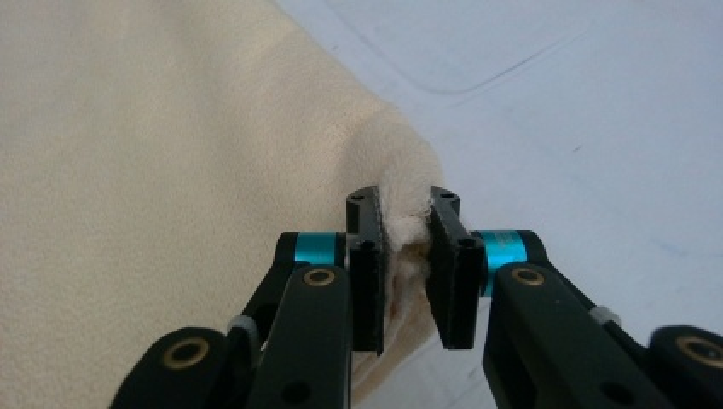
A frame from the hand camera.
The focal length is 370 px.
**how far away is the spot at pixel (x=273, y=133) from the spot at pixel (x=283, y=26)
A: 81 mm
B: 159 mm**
A

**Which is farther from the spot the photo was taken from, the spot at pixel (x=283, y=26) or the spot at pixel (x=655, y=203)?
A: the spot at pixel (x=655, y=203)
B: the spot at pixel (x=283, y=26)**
B

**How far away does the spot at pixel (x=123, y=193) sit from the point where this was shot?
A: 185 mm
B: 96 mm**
A

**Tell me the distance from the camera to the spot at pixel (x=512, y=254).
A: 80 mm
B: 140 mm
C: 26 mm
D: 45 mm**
A

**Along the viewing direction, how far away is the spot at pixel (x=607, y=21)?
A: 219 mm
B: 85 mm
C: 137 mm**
A

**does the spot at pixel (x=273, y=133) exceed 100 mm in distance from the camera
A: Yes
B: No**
A

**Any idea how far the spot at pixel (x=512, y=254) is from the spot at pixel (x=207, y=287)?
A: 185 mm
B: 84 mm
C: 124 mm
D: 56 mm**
C

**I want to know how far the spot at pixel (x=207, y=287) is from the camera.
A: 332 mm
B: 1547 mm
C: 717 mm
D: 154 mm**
D

